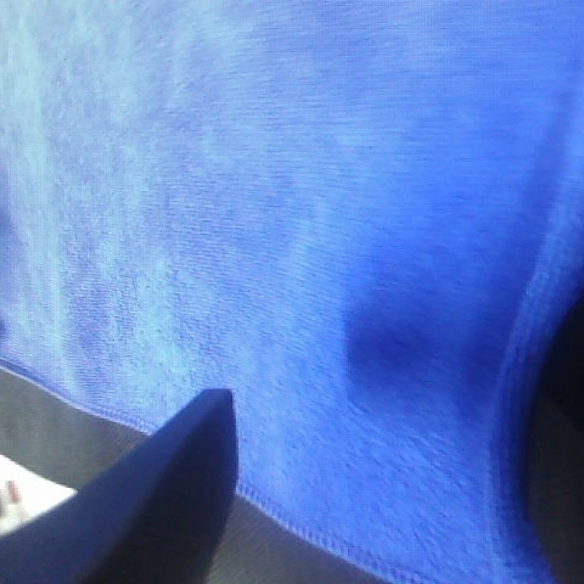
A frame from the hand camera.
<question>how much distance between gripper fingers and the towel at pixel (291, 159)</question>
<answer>Around 58 mm</answer>
